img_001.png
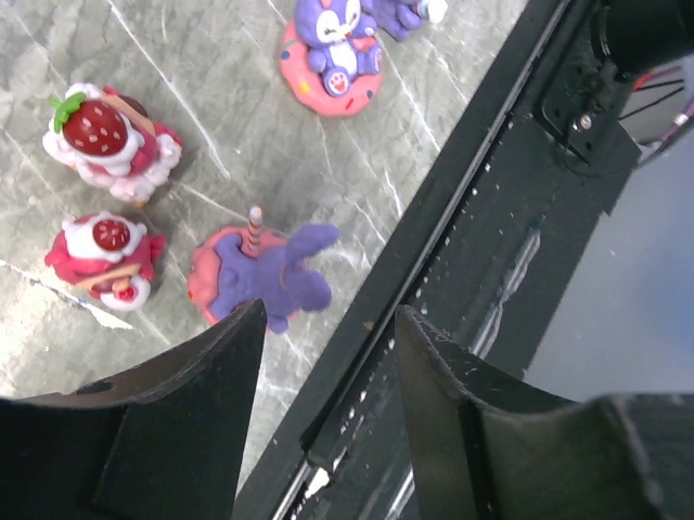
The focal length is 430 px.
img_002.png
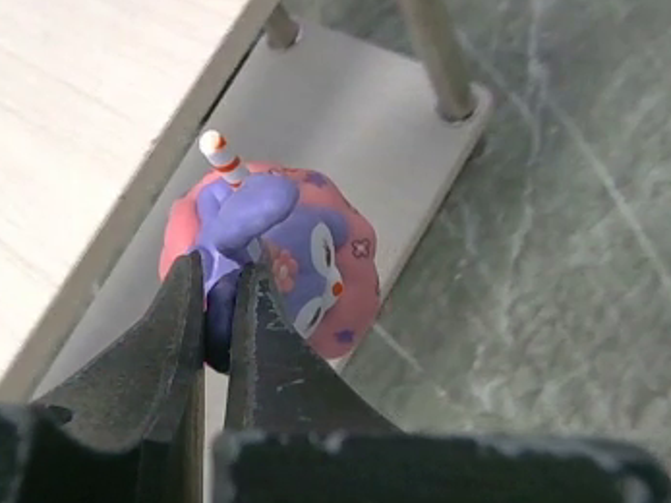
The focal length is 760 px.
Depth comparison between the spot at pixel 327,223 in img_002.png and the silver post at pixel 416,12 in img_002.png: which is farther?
Checking the spot at pixel 327,223 in img_002.png against the silver post at pixel 416,12 in img_002.png, the farther from the camera turns out to be the silver post at pixel 416,12 in img_002.png.
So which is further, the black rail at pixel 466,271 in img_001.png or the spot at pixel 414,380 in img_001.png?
In terms of distance to the camera, between the black rail at pixel 466,271 in img_001.png and the spot at pixel 414,380 in img_001.png the larger belongs to the black rail at pixel 466,271 in img_001.png.
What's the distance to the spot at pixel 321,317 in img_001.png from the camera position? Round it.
The camera's distance to the spot at pixel 321,317 in img_001.png comes out to 26 cm.
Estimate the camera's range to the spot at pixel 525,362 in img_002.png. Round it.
The image puts the spot at pixel 525,362 in img_002.png at a depth of 54 cm.
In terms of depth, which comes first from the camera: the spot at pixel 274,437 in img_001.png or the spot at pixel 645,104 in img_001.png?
Of the spot at pixel 645,104 in img_001.png and the spot at pixel 274,437 in img_001.png, the one nearer the lens is the spot at pixel 274,437 in img_001.png.
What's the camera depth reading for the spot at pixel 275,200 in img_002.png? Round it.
The camera's distance to the spot at pixel 275,200 in img_002.png comes out to 15 cm.
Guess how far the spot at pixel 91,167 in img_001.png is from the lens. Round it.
The spot at pixel 91,167 in img_001.png sits 18 cm from the camera.
